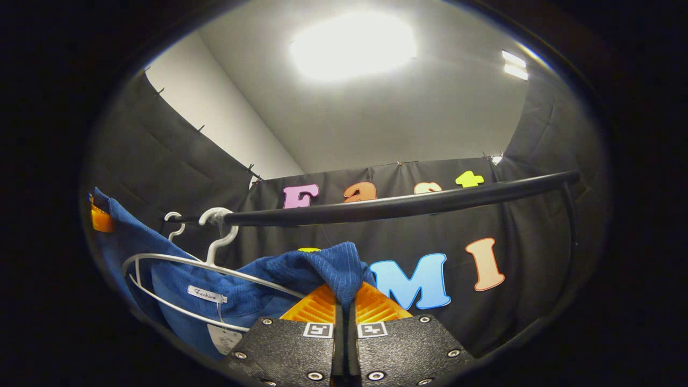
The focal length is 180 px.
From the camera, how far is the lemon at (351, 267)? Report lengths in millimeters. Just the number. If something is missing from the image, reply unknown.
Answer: unknown
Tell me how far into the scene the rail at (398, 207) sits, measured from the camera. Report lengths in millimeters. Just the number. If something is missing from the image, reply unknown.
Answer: 124
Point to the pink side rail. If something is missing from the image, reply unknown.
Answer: unknown
